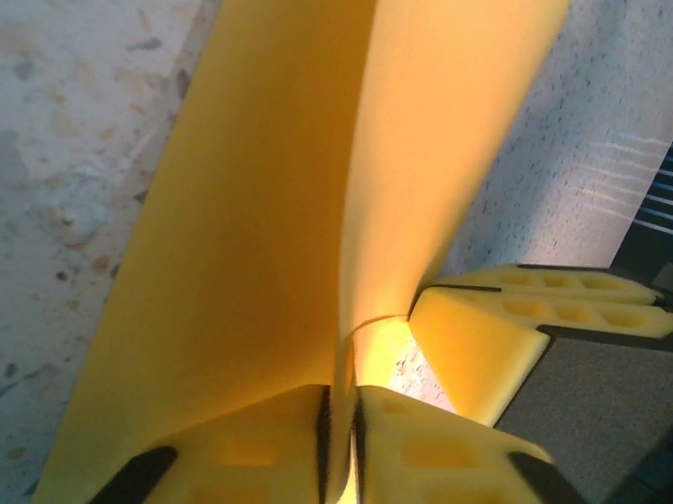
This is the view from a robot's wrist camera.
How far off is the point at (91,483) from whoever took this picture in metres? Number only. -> 0.065
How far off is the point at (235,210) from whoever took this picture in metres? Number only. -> 0.064
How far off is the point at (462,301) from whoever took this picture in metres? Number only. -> 0.114
